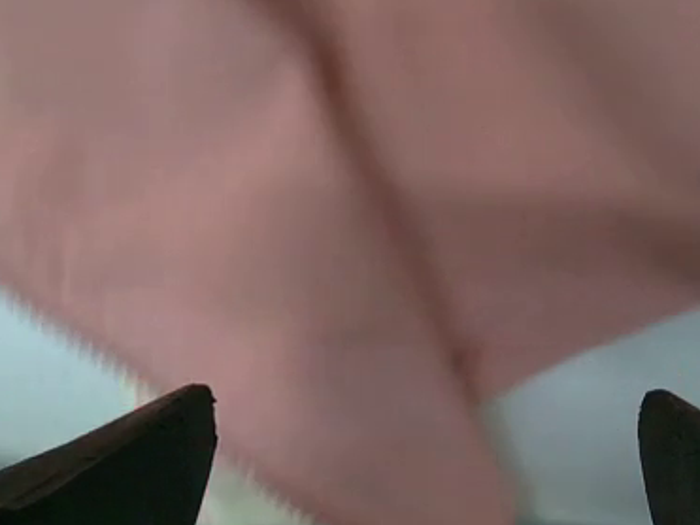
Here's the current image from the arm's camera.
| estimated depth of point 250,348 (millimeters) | 215 |
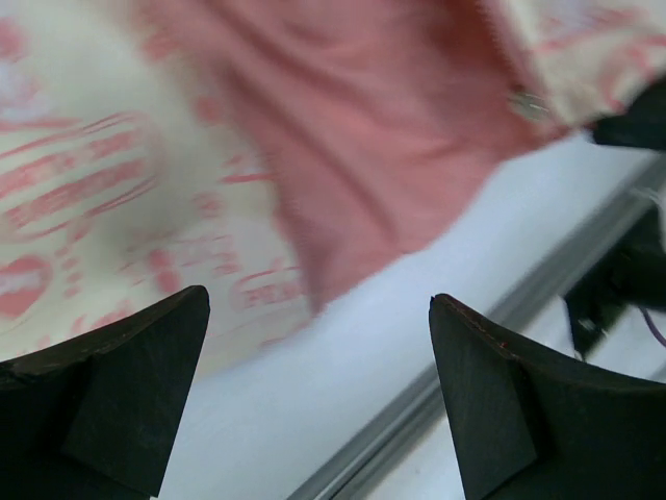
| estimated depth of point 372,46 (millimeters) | 245 |
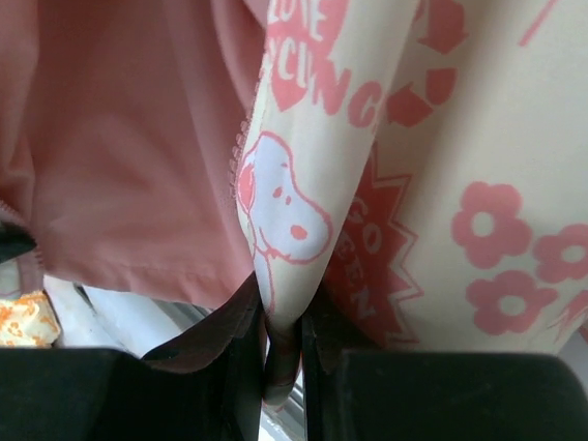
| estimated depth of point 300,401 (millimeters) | 252 |
